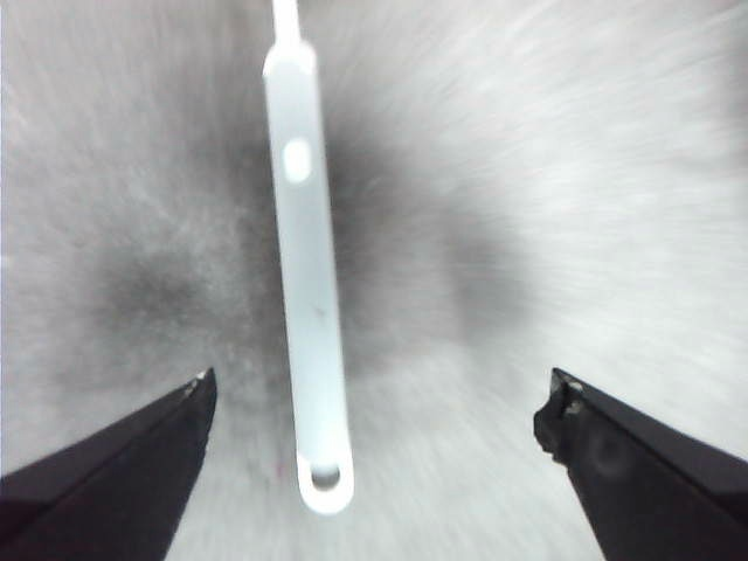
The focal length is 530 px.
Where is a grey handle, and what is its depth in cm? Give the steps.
Location: (310, 292)
Edges: (279, 259), (333, 254)
Span in the image = √((333 - 279)² + (259 - 254)²) = 54 px
True span ≈ 2.0 cm
Depth = focal length · true span / span in the image = 530 · 2.0 / 54 = 19.6 cm
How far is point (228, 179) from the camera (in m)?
0.21
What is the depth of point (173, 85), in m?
0.21
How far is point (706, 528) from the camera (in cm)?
7.9
